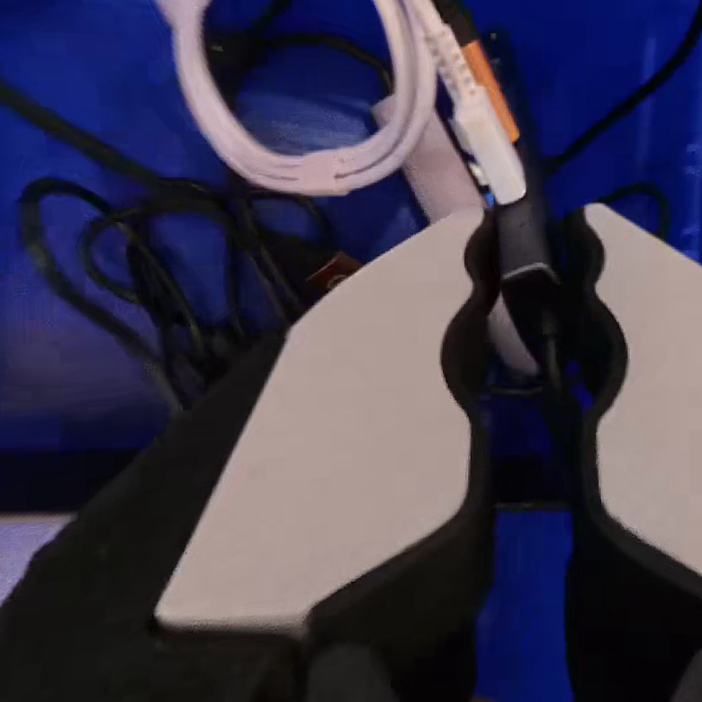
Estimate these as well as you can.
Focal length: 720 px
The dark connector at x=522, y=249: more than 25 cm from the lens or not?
No
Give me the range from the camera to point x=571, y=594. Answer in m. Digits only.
0.235
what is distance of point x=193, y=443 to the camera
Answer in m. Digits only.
0.088
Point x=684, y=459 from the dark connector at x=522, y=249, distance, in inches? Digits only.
2.0
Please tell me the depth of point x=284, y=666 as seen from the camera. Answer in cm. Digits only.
6.7
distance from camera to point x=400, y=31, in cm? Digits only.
12.3
